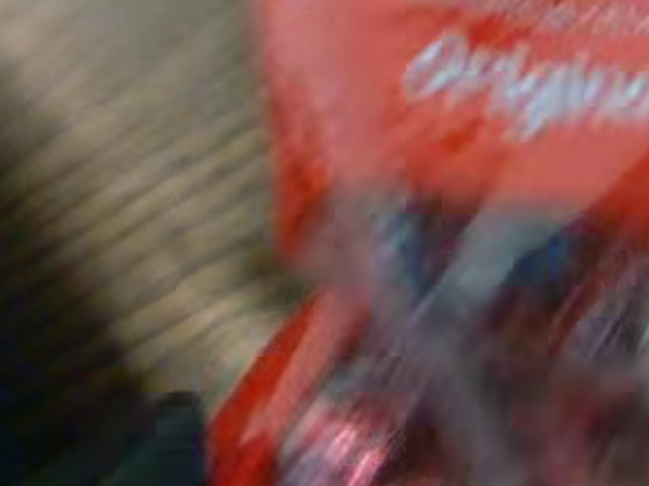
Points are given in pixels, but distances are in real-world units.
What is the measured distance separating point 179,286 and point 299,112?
0.235 ft

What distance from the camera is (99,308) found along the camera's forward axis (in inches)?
6.42

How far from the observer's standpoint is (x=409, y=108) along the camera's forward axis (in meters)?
0.08

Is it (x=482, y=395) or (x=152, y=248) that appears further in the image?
(x=152, y=248)

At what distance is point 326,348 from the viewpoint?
0.09 m

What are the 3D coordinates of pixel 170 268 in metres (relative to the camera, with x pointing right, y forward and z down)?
(-0.029, 0.153, 0.005)

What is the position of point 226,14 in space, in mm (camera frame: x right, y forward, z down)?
(-17, 135, -42)

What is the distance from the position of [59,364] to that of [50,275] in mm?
20

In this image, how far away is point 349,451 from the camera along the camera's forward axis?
9.0 cm

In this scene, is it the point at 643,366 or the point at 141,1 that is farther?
the point at 141,1

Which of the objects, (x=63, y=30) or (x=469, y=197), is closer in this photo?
(x=469, y=197)

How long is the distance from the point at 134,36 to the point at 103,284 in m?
0.05

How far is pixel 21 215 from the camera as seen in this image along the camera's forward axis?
166 millimetres

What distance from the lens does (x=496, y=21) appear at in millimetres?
77

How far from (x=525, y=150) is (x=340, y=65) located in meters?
0.03

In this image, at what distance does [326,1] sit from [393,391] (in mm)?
47

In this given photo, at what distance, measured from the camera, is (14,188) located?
16.6 cm

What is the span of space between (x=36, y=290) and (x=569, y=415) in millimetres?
125

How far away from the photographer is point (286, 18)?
9.0cm

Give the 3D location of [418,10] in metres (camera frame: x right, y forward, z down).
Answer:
(0.011, 0.081, -0.027)

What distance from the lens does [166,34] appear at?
0.14 metres
